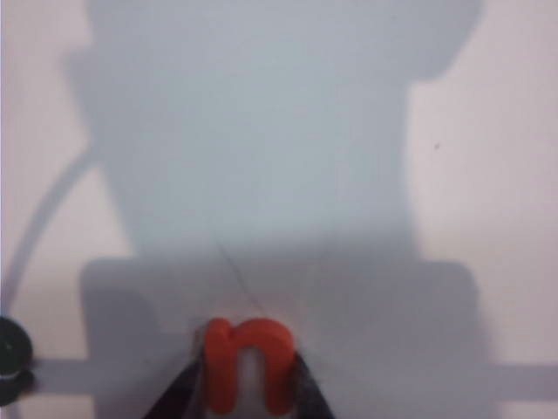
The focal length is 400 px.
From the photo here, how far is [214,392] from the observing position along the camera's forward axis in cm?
9.6

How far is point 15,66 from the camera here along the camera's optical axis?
8.5 cm

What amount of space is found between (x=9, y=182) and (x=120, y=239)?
0.028m

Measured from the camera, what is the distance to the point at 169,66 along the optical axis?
85 millimetres

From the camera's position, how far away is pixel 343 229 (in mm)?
93

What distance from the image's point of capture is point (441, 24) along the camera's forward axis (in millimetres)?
83

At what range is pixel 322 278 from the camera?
96mm

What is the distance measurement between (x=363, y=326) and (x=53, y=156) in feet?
0.271

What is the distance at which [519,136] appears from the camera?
88 mm

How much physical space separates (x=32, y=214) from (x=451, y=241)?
9.8 cm

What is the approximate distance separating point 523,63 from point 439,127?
21 millimetres

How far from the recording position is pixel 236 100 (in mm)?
87

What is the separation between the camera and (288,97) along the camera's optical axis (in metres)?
0.086

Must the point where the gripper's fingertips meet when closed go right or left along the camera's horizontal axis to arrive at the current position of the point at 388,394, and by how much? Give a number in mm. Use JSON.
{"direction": "right", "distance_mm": 36}

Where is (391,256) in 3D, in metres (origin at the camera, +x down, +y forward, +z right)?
(0.011, 0.094, 0.025)

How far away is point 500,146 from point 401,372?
2.34 inches

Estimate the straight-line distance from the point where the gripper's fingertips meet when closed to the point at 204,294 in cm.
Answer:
1.9

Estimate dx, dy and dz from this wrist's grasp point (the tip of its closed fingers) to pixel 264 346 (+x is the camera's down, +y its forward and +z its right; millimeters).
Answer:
(-5, -2, 4)

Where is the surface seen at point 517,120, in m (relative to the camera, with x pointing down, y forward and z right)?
(-0.019, 0.087, 0.051)

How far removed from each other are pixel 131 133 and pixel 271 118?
0.103 ft

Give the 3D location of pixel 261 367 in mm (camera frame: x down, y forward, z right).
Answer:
(39, 98, -6)
